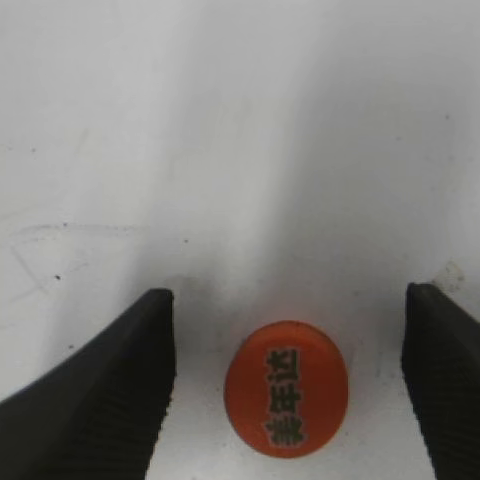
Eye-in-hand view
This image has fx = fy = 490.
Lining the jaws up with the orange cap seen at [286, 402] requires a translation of 0 centimeters to the left and 1 centimeter down.
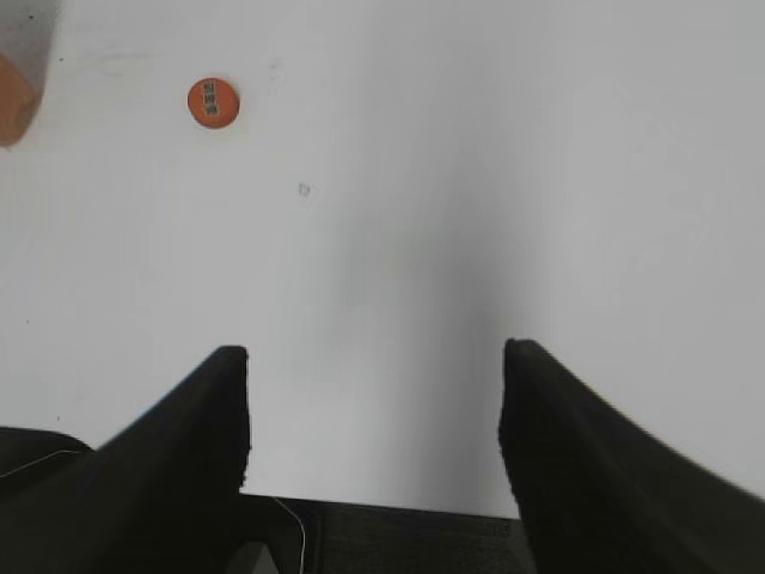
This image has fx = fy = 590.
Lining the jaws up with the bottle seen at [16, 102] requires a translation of 20 centimeters to the left and 2 centimeters up.
